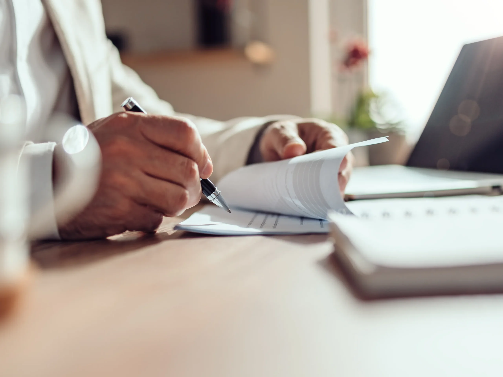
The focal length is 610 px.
Query: what is distance of the black pen located at (x=205, y=183) to the camera
Roughly is fine. Reply in plain English.
Result: The distance from the camera to the black pen located at (x=205, y=183) is 0.49 m.
